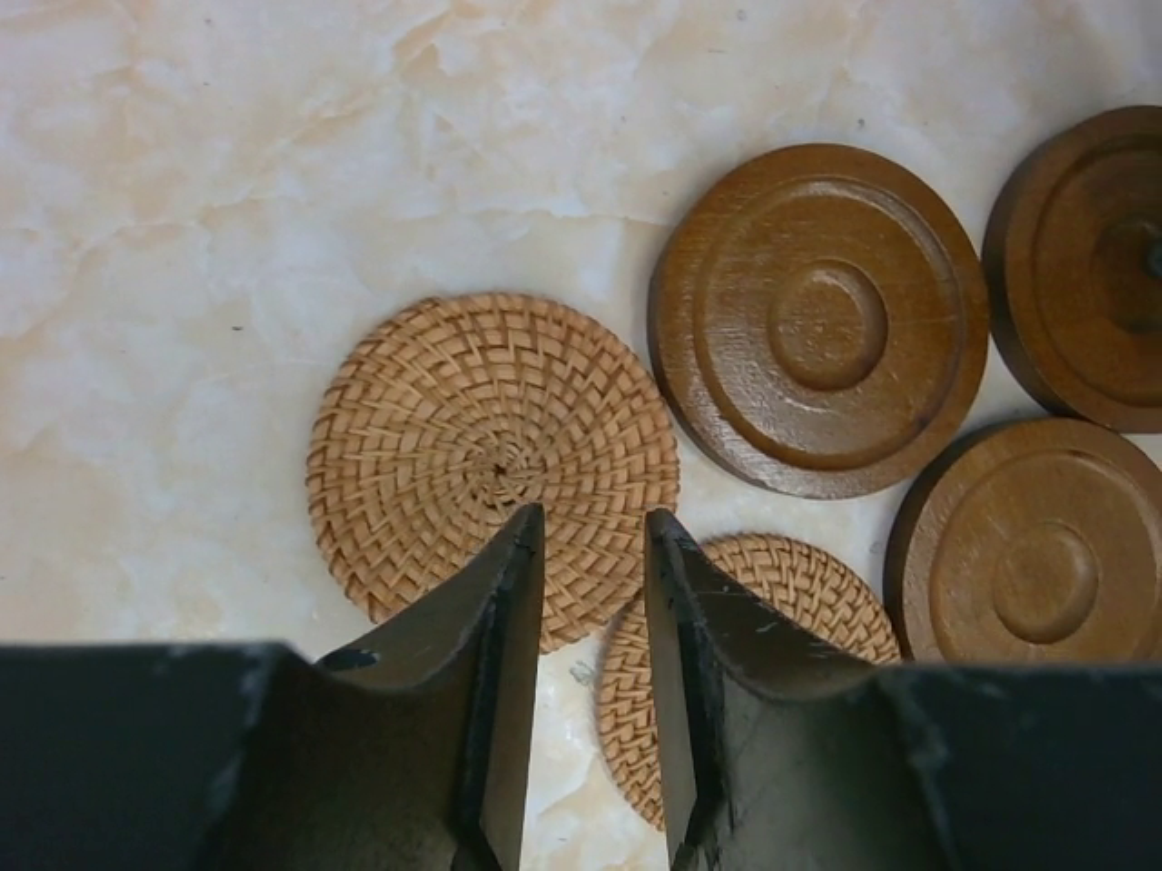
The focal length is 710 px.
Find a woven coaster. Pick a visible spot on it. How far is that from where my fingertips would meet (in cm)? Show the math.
Where the fingertips would meet: pixel (594, 528), depth ≈ 14.9 cm
Woven coaster: pixel (480, 452), depth ≈ 20.6 cm
Ahead = object depth - fingertip depth = 20.6 - 14.9 = 5.7 cm
Right of the fingertips ≈ -3.3 cm
Down from the fingertips ≈ -1.4 cm
Distance = √(ahead² + right² + down²) = √(5.7² + (-3.3)² + (-1.4)²) = 6.7 cm
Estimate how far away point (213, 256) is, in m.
0.198
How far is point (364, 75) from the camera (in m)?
0.204
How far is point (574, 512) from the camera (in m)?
0.210
